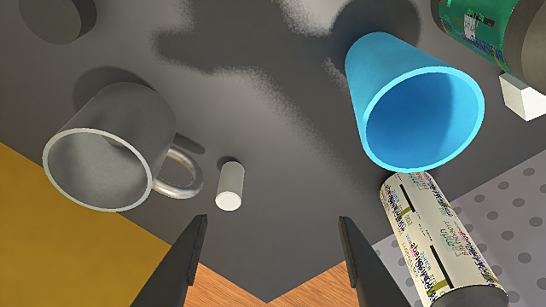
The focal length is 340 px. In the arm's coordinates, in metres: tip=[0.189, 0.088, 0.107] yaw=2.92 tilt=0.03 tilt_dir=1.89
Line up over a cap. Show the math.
Cap: pixel (59, 19)
Going straight down, the gripper lands at: (271, 98)
Offset right in the picture ≈ -0.141 m
Offset up in the picture ≈ 0.068 m
Picture right, in the arm's axes = (cos(yaw), sin(yaw)) = (cos(2.92), sin(2.92)) = (-0.976, 0.220)
Picture up, in the arm's axes = (-sin(yaw), cos(yaw)) = (-0.220, -0.976)
Move = offset right · picture right + offset up · picture up = -0.141 · (-0.976, 0.220) + 0.068 · (-0.220, -0.976) = (0.123, -0.097) m
New position = tip + move = (0.189, 0.088) + (0.123, -0.097) = (0.312, -0.009) m
Length of the move = √(0.123² + (-0.097)²) = 0.157 m
Lined up to begin with (within 0.02 m)? 0.157 ≥ 0.02, so no
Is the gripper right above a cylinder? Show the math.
Cylinder: pixel (230, 186)
Going straight down, the gripper lands at: (271, 98)
Offset right in the picture ≈ -0.035 m
Offset up in the picture ≈ -0.064 m
Picture right, in the arm's axes = (cos(yaw), sin(yaw)) = (cos(2.92), sin(2.92)) = (-0.976, 0.220)
Picture up, in the arm's axes = (-sin(yaw), cos(yaw)) = (-0.220, -0.976)
Move = offset right · picture right + offset up · picture up = -0.035 · (-0.976, 0.220) + (-0.064) · (-0.220, -0.976) = (0.048, 0.055) m
New position = tip + move = (0.189, 0.088) + (0.048, 0.055) = (0.237, 0.143) m
Length of the move = √(0.048² + 0.055²) = 0.073 m
Lined up (within 0.02 m)? 0.073 ≥ 0.02, so no
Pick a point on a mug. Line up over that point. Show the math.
Mug: pixel (110, 163)
Going straight down, the gripper lands at: (271, 98)
Offset right in the picture ≈ -0.137 m
Offset up in the picture ≈ -0.049 m
Picture right, in the arm's axes = (cos(yaw), sin(yaw)) = (cos(2.92), sin(2.92)) = (-0.976, 0.220)
Picture up, in the arm's axes = (-sin(yaw), cos(yaw)) = (-0.220, -0.976)
Move = offset right · picture right + offset up · picture up = -0.137 · (-0.976, 0.220) + (-0.049) · (-0.220, -0.976) = (0.144, 0.018) m
New position = tip + move = (0.189, 0.088) + (0.144, 0.018) = (0.333, 0.106) m
Length of the move = √(0.144² + 0.018²) = 0.145 m
Lined up to begin with (within 0.02 m)? 0.145 ≥ 0.02, so no
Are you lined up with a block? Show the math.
Block: pixel (522, 98)
Going straight down, the gripper lands at: (271, 98)
Offset right in the picture ≈ 0.187 m
Offset up in the picture ≈ 0.016 m
Picture right, in the arm's axes = (cos(yaw), sin(yaw)) = (cos(2.92), sin(2.92)) = (-0.976, 0.220)
Picture up, in the arm's axes = (-sin(yaw), cos(yaw)) = (-0.220, -0.976)
Move = offset right · picture right + offset up · picture up = 0.187 · (-0.976, 0.220) + 0.016 · (-0.220, -0.976) = (-0.186, 0.026) m
New position = tip + move = (0.189, 0.088) + (-0.186, 0.026) = (0.003, 0.114) m
Length of the move = √((-0.186)² + 0.026²) = 0.188 m
Lined up (within 0.02 m)? 0.188 ≥ 0.02, so no
